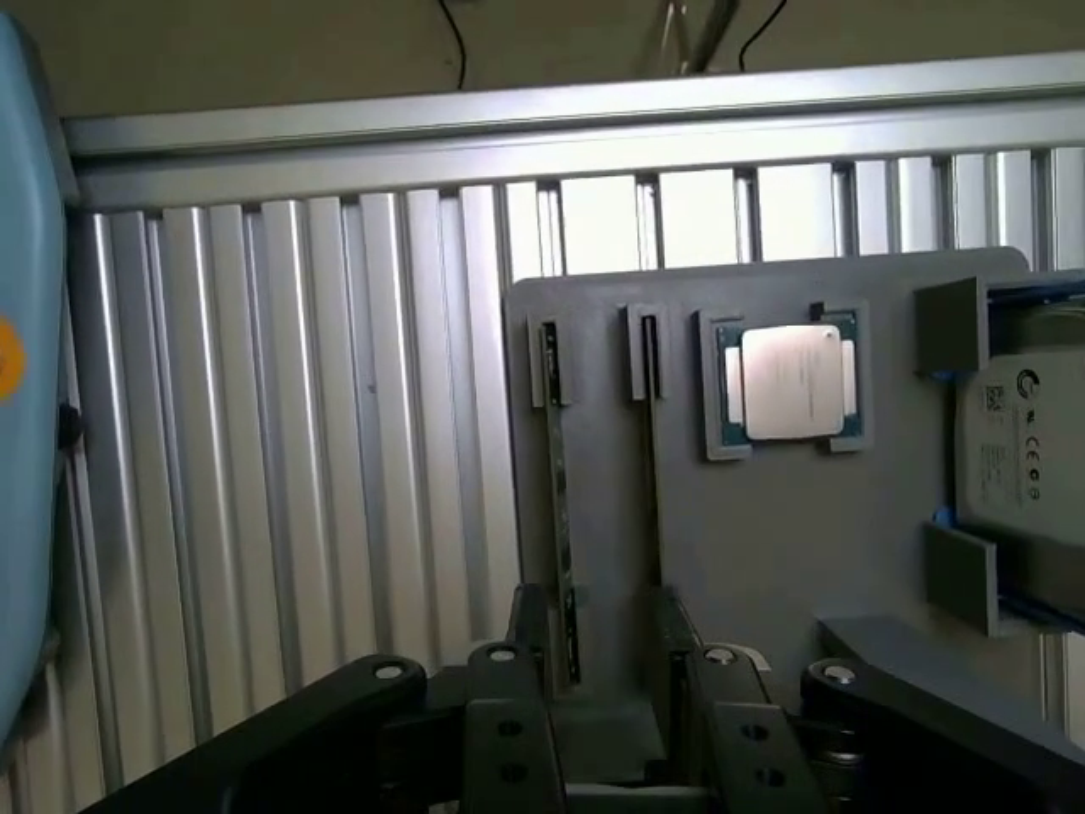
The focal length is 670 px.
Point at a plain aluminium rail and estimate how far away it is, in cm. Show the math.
Location: (1045, 75)
Opposite edges: (575, 87), (577, 127)
Apparent size = sqrt((577 - 575)^2 + (127 - 87)^2) = 40 px
Real size: about 1.6 cm
Distance from the camera = focal length * real size / apparent size = 670 * 1.6 / 40 = 26.8 cm
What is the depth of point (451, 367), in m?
0.274
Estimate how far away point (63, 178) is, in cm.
23.6
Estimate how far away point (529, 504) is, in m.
0.271
